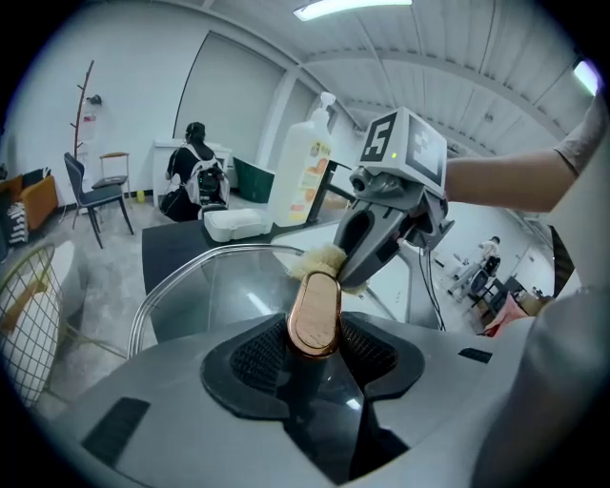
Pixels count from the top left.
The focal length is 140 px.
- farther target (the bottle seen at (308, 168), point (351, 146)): Point (351, 146).
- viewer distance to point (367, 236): 5.6 inches.
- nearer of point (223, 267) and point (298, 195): Point (223, 267).
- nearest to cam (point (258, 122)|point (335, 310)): Point (335, 310).
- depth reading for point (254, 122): 85.7 inches.
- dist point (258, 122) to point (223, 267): 128.5 inches.
